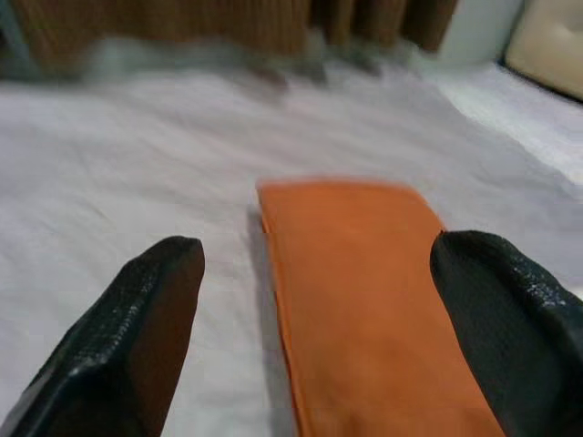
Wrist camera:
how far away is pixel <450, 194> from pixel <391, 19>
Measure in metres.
0.453m
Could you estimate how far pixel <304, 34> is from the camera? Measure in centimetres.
72.0cm
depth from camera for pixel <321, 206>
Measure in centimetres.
41.8cm
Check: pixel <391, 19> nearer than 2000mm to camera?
Yep
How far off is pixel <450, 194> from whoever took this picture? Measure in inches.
24.3in
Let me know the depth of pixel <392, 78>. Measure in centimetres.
91.3cm
